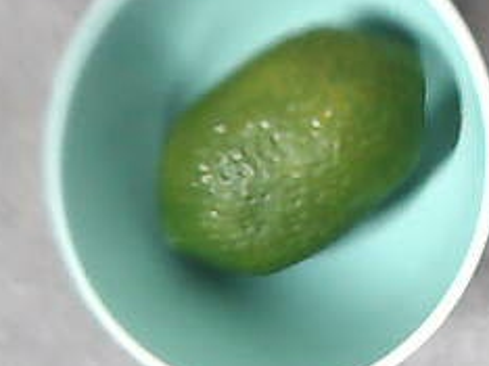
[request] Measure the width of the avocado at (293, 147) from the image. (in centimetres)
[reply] The avocado at (293, 147) is approximately 5.2 centimetres in width.
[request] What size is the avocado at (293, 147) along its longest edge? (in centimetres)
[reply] The longest measurement of the avocado at (293, 147) is around 8.3 centimetres.
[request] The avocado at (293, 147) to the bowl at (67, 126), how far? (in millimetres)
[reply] The real-world distance between the avocado at (293, 147) and the bowl at (67, 126) is approximately 69 millimetres.
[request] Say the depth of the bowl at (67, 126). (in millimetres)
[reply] The distance from the camera to the bowl at (67, 126) is 264 millimetres.
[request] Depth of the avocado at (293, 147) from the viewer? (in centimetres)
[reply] The estimated depth of the avocado at (293, 147) from the camera is 23.8 centimetres.
